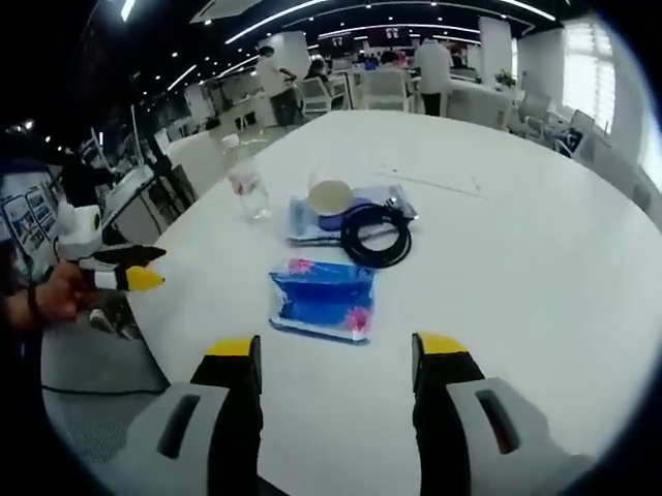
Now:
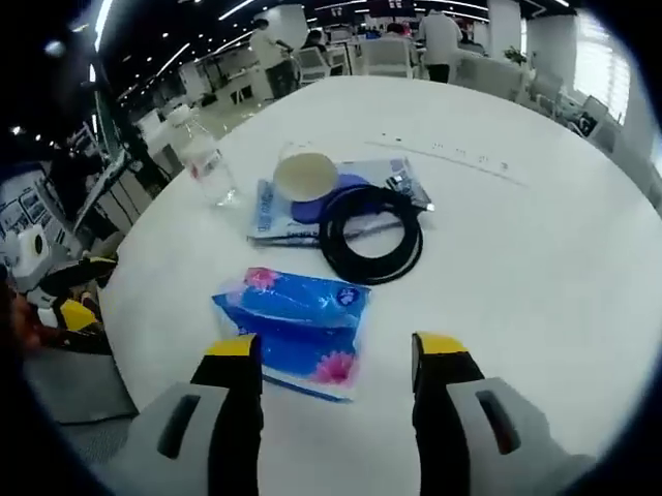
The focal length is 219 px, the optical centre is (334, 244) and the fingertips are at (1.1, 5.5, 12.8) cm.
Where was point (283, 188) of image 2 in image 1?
[315, 205]
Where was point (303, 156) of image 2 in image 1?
[330, 183]
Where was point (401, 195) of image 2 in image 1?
[397, 211]
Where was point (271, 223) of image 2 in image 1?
[304, 229]
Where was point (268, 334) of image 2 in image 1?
[309, 298]
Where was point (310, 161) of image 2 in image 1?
[335, 187]
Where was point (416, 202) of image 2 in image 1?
[406, 214]
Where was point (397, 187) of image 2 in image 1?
[394, 205]
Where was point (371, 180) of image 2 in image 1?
[375, 200]
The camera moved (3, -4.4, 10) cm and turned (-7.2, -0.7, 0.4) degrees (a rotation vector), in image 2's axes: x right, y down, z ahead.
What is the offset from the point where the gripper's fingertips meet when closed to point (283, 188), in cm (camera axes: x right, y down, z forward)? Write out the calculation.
Match in image 1: (315, 205)
Lens distortion: small
With the camera's turn undone = (315, 205) rotated by (7.2, 0.7, -0.4) degrees = (317, 176)
Shift in x = 317 - 283 = 34 px
Pixels from centre = 317 - 334 = -17 px
Depth = (focal length * move right - pixels from centre * move ahead) / shift = (219 * 3 - (-17) * 10) / 34 = (657 - (-170)) / 34 = 827 / 34 = 24.3 cm
Right of the camera ~ -5.9 cm
Down from the camera ~ -6.5 cm
From the fingertips = (right, down, depth) - fingertips = (-5.9, -6.5, 24.3) - (1.1, 5.5, 12.8) = (-7.0, -12.0, 11.5) cm
Between the fingers? no
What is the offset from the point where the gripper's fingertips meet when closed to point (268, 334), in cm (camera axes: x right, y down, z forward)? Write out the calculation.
Match in image 1: (309, 298)
Lens distortion: too large to triangulate
Depth ~ 17.0 cm
Right of the camera ~ -5.7 cm
Down from the camera ~ 7.6 cm
From the fingertips = (right, down, depth) - fingertips = (-5.7, 7.6, 17.0) - (1.1, 5.5, 12.8) = (-6.8, 2.1, 4.2) cm
Between the fingers? no
